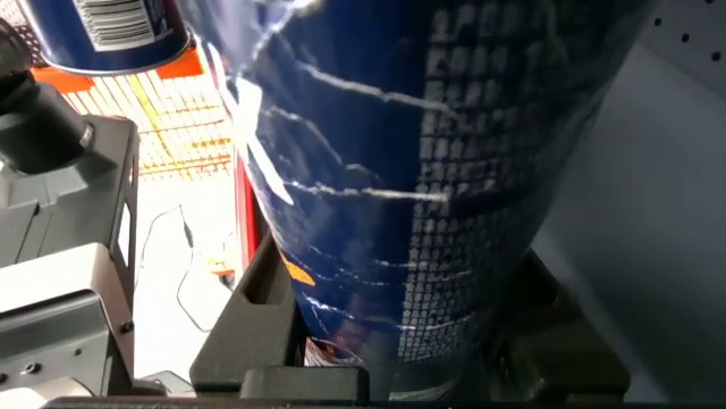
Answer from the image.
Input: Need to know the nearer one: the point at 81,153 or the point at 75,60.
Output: the point at 75,60
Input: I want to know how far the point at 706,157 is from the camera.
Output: 21.3 cm
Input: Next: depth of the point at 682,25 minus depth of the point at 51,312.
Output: -9.4 cm
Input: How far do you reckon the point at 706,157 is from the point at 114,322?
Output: 46.5 cm
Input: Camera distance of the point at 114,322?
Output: 34.5 cm
